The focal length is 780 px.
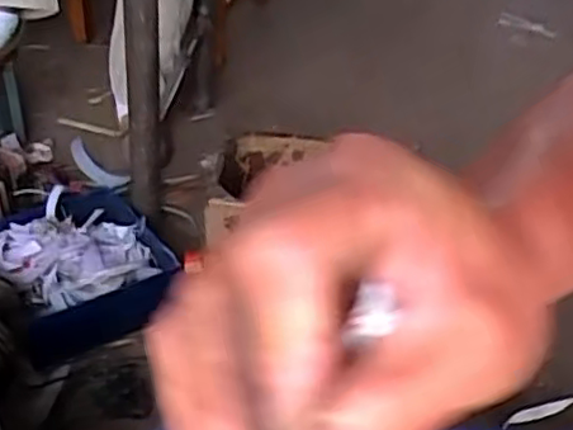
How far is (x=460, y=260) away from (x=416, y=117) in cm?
162.4

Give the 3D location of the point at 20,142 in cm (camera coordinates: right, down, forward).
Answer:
(-51.9, -13.9, 151.8)

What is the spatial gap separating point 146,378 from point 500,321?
899 mm

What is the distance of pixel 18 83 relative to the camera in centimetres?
147.0

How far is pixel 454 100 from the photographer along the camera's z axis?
1.807m

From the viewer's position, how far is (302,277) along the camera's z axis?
17.2cm

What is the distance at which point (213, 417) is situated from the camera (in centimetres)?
17.2

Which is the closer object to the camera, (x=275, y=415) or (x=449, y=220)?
(x=275, y=415)

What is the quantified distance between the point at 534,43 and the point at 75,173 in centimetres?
114.7

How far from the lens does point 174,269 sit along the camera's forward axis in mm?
1144

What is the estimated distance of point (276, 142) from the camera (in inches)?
44.90

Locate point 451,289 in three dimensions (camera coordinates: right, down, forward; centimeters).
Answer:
(4.0, 1.8, 19.1)

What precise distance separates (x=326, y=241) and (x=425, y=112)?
165.3 centimetres

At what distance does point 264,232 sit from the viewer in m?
0.176

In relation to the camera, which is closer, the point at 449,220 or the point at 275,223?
the point at 275,223

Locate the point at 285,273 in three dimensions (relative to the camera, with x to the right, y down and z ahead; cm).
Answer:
(0.0, 1.3, 17.2)

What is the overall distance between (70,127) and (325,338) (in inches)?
58.97

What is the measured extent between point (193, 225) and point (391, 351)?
48.62 inches

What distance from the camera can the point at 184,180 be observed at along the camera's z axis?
1.436 m

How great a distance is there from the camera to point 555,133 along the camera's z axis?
1.084ft
